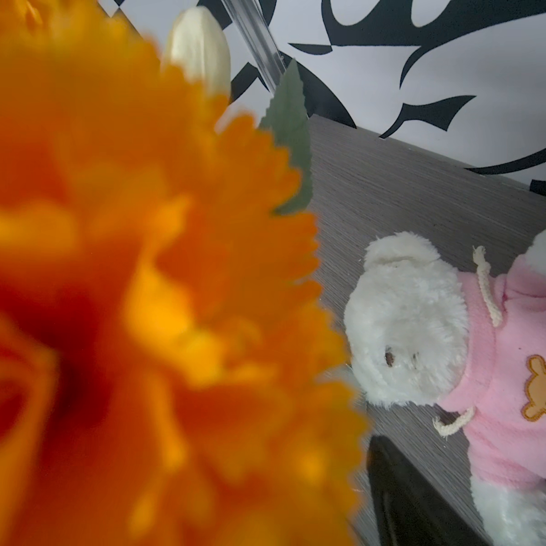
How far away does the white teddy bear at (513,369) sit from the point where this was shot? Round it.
roughly 20 cm
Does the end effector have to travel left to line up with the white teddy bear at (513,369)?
no
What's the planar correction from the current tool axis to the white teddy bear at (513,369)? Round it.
right by 16 cm, down by 5 cm
